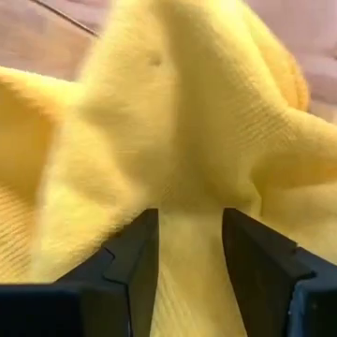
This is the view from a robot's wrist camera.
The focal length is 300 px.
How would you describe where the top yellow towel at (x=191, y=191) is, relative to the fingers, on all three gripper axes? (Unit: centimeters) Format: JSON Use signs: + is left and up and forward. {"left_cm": 0.1, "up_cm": 0.6, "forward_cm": 1.1}
